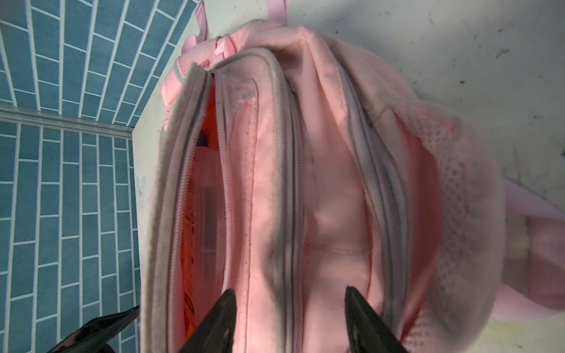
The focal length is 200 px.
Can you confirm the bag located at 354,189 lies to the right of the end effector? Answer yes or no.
Yes
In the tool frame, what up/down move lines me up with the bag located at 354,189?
Up: 3.7 centimetres
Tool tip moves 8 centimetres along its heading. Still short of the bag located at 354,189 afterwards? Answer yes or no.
No
